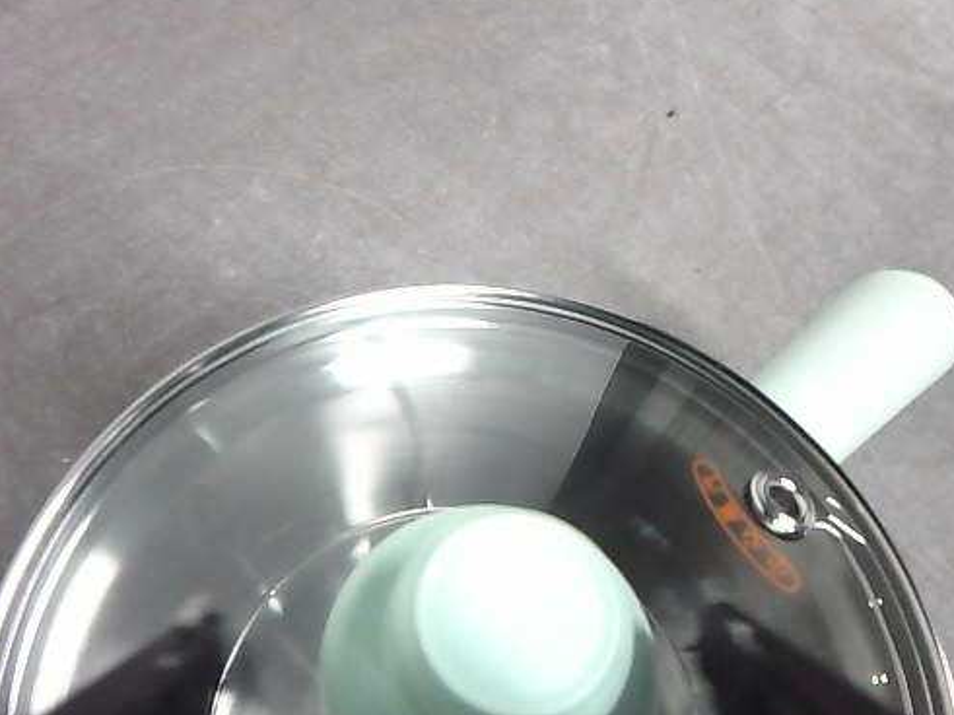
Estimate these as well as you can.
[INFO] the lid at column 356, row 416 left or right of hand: Left
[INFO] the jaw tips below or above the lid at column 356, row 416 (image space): Below
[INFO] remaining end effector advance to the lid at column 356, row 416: 0.060 meters
